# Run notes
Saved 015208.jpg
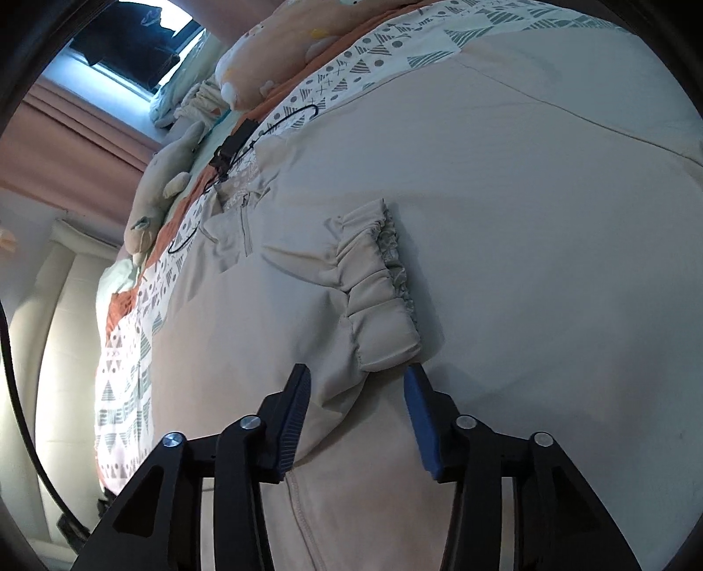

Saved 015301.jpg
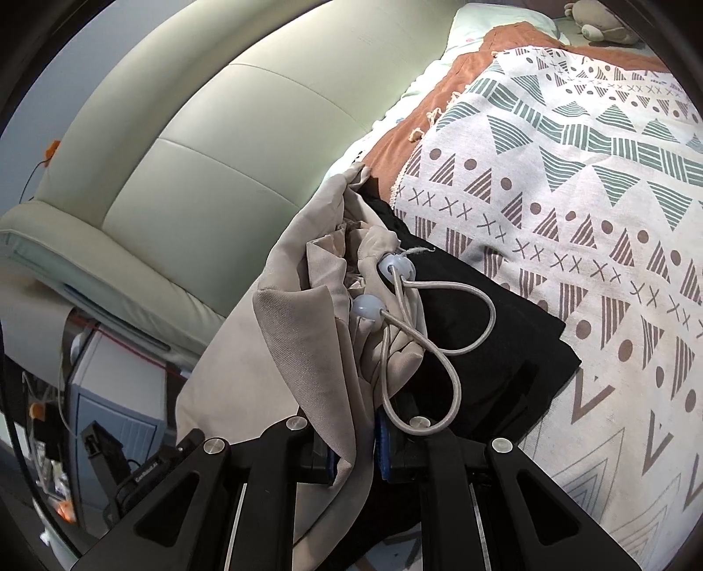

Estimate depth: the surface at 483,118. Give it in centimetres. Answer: about 24.2cm
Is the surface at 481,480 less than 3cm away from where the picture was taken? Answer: nope
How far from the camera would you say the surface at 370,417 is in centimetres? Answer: about 8.7cm
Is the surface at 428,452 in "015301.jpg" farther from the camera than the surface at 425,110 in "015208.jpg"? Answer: nope
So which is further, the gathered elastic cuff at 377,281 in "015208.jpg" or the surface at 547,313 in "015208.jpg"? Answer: the gathered elastic cuff at 377,281 in "015208.jpg"
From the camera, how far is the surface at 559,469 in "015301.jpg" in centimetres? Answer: about 11.3cm
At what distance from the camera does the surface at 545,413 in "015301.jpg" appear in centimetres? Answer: about 13.9cm
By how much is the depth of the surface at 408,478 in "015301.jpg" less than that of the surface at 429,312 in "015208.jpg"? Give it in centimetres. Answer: 6.9cm
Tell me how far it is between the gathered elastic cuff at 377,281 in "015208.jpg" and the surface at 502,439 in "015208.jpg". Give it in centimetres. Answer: about 10.0cm
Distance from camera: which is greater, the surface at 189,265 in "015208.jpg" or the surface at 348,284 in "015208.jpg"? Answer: the surface at 189,265 in "015208.jpg"
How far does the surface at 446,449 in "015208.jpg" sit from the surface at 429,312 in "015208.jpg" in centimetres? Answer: about 7.9cm
